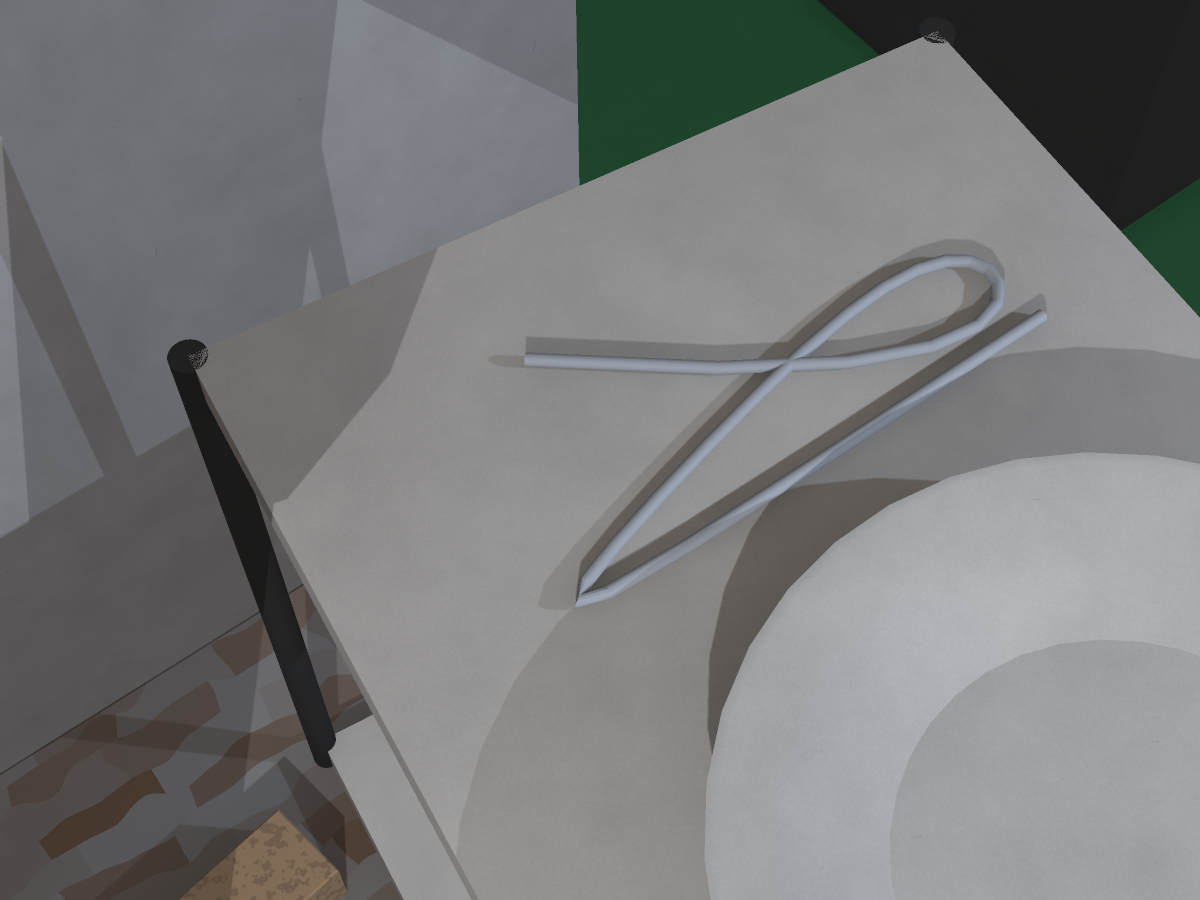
Operator: What's the distance to pixel column 502, row 472 from the camera position?
Robot: 50.4 cm
Operator: What's the distance from my viewpoint to pixel column 716, row 57?
Robot: 225.7 cm
Operator: Work out how far pixel column 612, row 607 is from the camera's viewpoint.
Robot: 48.2 cm
